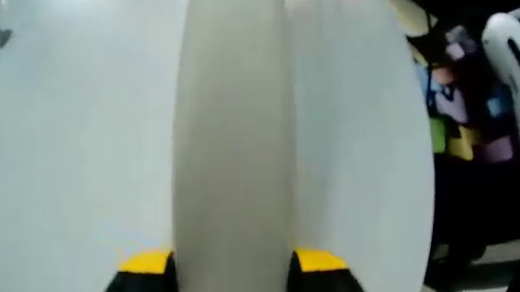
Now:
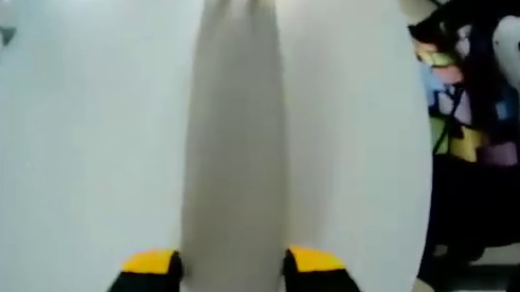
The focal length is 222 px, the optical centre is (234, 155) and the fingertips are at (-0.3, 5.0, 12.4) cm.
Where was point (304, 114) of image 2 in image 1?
[307, 115]
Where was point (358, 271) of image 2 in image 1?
[362, 272]
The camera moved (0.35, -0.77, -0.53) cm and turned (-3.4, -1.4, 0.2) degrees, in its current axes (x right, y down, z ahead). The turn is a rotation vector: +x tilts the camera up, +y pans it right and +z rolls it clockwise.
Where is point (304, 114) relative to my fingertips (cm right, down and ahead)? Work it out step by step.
In image 1: (307, 115)
Lens distortion: small
With the camera's turn undone = (307, 115) rotated by (3.4, 1.4, -0.2) degrees = (314, 101)
Disparity in y = 101 - 114 = -13 px
Pixels from centre = 101 - 155 = -54 px
Depth = (focal length · move down - pixels from centre · move ahead) / disparity = (222 · (-0.77) - (-54) · (-0.53)) / (-13) = (-170.94 - 28.62) / (-13) = -199.56 / (-13) = 15.4 cm
Right of the camera ≈ 5.1 cm
Down from the camera ≈ -2.9 cm
From the fingertips = (right, down, depth) - fingertips = (5.1, -2.9, 15.4) - (-0.3, 5.0, 12.4) = (5.4, -7.9, 3.0) cm
Is that point where the fingertips would close? no
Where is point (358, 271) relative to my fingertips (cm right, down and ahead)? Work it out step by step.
In image 1: (362, 272)
Lens distortion: too large to triangulate
Depth ≈ 13.0 cm
Right of the camera ≈ 9.3 cm
Down from the camera ≈ 8.7 cm
From the fingertips = (right, down, depth) - fingertips = (9.3, 8.7, 13.0) - (-0.3, 5.0, 12.4) = (9.6, 3.7, 0.6) cm
Is that point where the fingertips would close? no
